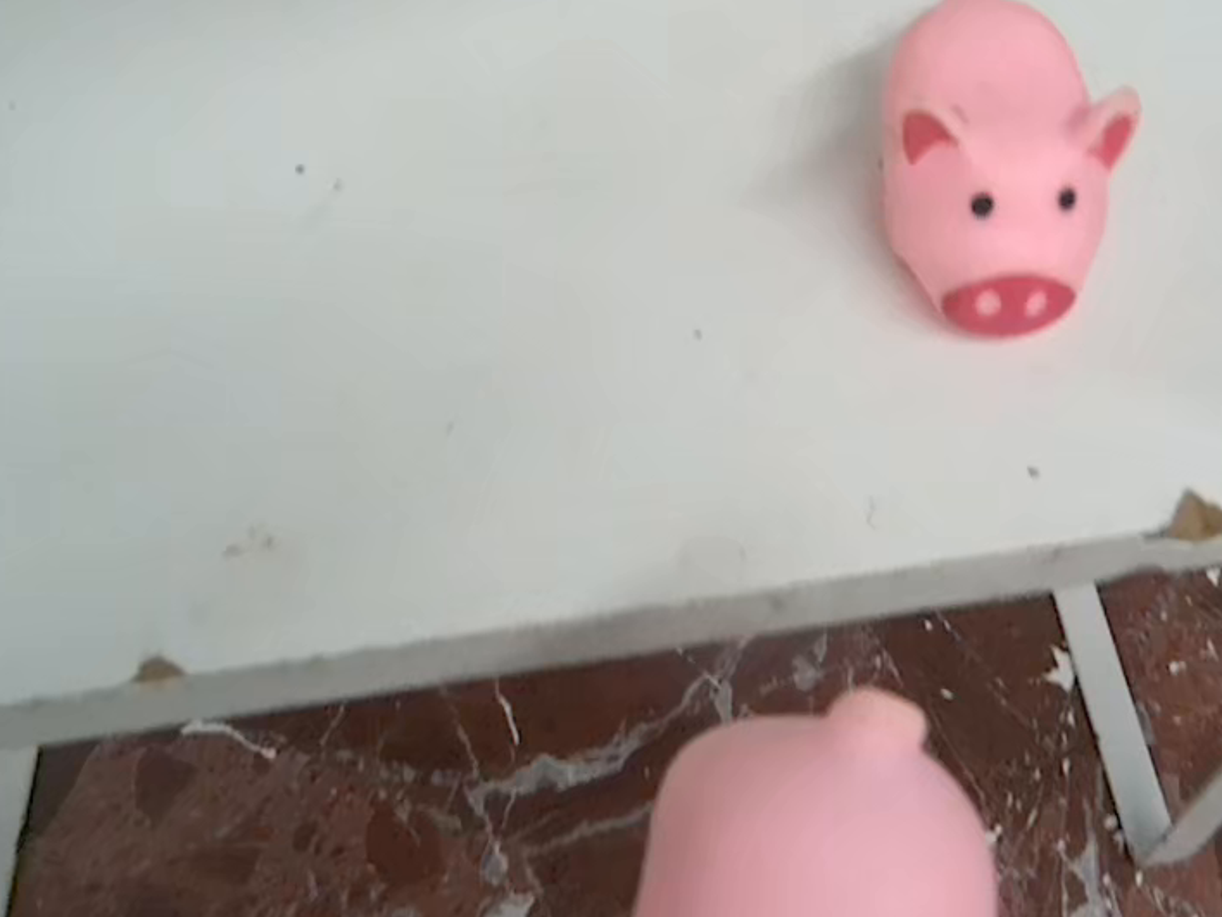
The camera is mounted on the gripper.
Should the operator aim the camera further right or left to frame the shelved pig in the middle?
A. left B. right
B. right
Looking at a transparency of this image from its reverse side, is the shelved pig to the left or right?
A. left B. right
A. left
